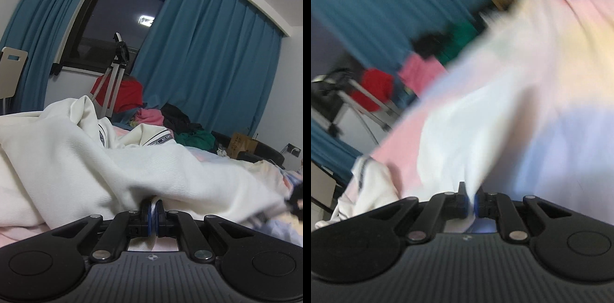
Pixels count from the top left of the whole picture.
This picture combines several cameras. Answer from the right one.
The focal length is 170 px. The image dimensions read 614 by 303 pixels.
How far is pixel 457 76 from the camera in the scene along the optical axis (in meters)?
0.481

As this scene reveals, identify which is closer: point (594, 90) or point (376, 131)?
point (594, 90)

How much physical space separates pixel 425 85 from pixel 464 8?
918 millimetres

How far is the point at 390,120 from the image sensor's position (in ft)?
4.349

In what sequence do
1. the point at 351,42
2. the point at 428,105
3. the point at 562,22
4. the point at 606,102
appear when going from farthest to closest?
1. the point at 351,42
2. the point at 428,105
3. the point at 562,22
4. the point at 606,102

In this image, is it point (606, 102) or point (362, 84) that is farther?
point (362, 84)

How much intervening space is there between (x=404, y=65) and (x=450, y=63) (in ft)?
1.901

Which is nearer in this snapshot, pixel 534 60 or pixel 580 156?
pixel 580 156

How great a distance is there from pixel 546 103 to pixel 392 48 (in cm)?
152.1

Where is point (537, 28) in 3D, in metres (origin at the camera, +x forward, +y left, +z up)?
(0.359, -0.203, 0.337)

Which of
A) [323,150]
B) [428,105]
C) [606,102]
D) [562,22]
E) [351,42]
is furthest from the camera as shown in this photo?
[323,150]

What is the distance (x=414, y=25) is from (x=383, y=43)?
320mm

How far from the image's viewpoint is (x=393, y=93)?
4.281 ft

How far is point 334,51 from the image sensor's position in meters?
1.153

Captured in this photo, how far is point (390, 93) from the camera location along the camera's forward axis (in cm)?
121.6

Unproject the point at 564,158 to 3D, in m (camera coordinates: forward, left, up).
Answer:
(0.188, -0.124, -0.010)

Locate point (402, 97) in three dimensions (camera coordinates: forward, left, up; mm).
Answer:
(1363, 509, 454)

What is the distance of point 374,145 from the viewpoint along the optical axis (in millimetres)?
1748

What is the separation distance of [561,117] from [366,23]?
1667 mm

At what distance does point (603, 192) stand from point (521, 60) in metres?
0.329

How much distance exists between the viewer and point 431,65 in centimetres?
114.2

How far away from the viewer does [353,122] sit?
153.9cm

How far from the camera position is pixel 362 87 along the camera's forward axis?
3.581 feet
